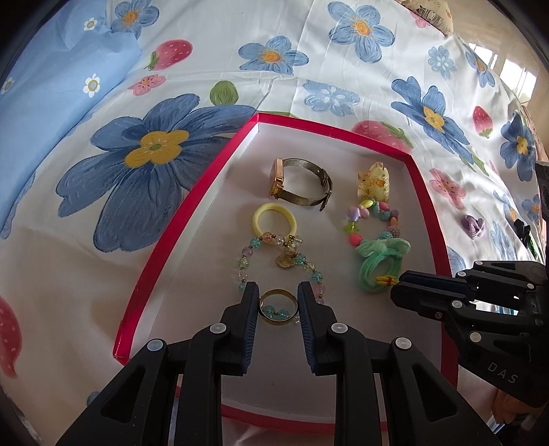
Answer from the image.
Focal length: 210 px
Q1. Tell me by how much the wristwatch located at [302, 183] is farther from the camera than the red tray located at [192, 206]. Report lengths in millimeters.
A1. 50 millimetres

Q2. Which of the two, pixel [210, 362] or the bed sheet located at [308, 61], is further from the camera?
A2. the bed sheet located at [308, 61]

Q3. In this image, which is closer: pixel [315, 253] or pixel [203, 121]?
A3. pixel [315, 253]

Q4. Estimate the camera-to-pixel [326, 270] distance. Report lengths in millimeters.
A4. 152 millimetres

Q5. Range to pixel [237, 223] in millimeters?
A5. 168 millimetres

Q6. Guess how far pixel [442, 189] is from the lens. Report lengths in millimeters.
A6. 241 millimetres

